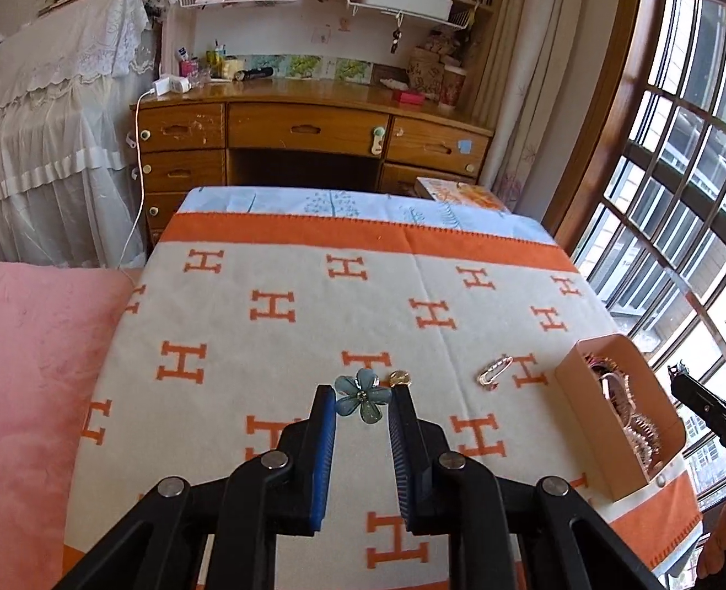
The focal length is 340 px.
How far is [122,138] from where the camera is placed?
876 mm

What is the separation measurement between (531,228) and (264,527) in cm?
67.7

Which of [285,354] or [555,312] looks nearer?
[285,354]

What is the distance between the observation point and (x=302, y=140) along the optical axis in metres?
0.95

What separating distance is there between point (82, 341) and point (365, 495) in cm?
48.1

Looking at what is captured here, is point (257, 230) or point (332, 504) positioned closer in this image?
point (332, 504)

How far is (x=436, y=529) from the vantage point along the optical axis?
0.06 metres

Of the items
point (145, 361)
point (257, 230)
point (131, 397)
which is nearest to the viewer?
point (131, 397)

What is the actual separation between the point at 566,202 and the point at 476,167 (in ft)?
1.10

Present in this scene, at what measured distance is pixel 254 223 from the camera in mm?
449

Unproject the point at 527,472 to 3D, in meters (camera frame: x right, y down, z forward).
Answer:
(0.147, 0.155, 0.244)

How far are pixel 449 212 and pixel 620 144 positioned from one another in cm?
65.3

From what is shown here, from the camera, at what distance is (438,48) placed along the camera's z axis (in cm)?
111.0

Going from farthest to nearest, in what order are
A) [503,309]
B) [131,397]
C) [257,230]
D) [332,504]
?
[257,230] > [503,309] > [131,397] > [332,504]

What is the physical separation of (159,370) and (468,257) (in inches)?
16.27

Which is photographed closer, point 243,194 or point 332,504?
point 332,504

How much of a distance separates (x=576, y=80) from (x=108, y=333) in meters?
1.29

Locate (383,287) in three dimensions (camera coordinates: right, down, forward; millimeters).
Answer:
(24, -9, 392)

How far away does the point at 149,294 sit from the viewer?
32.3cm

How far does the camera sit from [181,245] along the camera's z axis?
0.39 m

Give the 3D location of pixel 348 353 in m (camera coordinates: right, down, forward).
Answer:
(-0.014, 0.055, 0.315)

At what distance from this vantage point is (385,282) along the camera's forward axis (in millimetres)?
400

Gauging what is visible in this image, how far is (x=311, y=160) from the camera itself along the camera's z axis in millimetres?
1053
